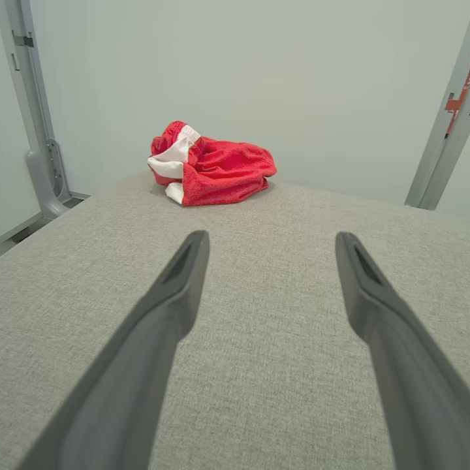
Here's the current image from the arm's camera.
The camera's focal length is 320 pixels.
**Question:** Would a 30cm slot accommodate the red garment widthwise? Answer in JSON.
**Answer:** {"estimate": true}

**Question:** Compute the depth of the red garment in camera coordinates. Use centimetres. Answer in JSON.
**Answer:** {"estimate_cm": 41.2}

